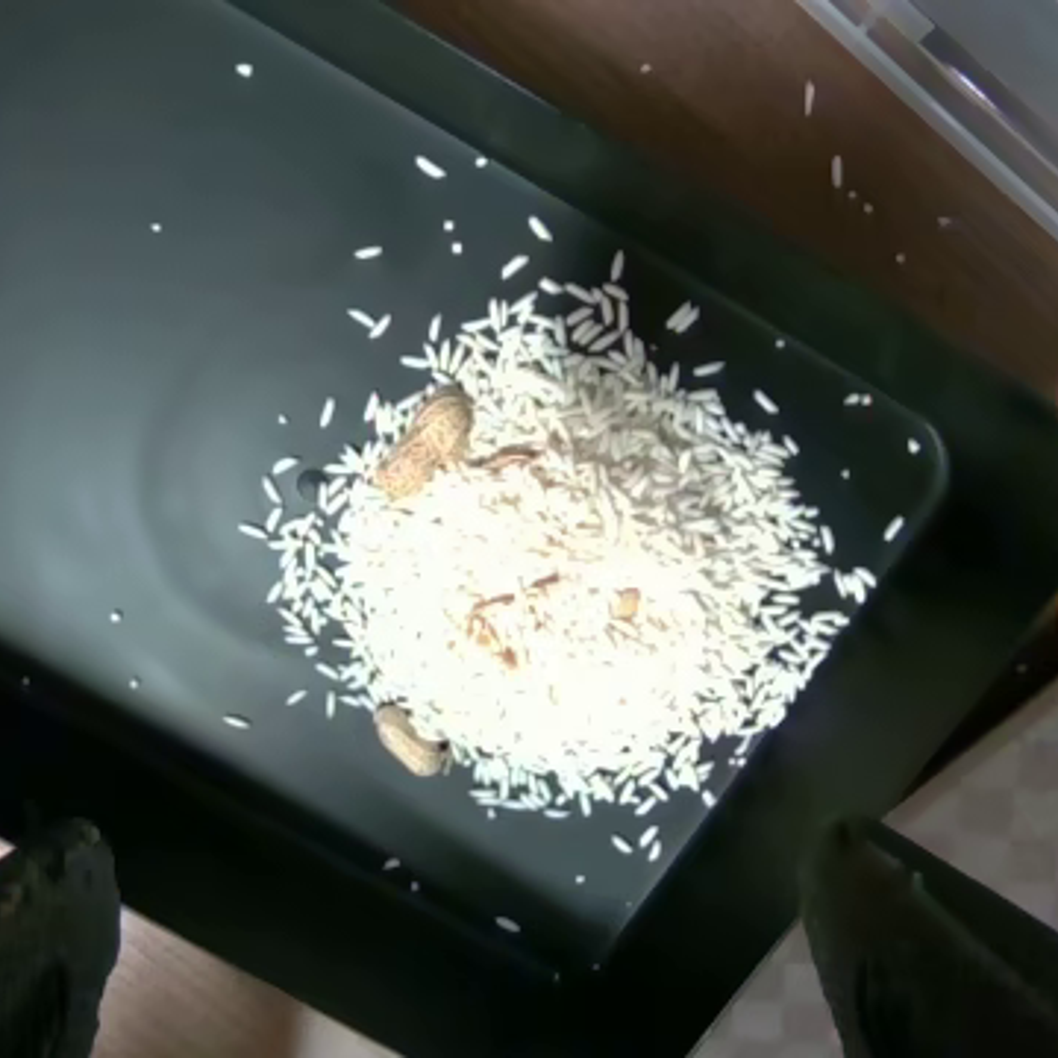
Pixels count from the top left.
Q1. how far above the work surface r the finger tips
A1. about 134 mm

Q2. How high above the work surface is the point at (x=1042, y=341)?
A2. about 0 mm

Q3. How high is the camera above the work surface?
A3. about 218 mm

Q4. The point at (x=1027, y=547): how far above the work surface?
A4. about 30 mm

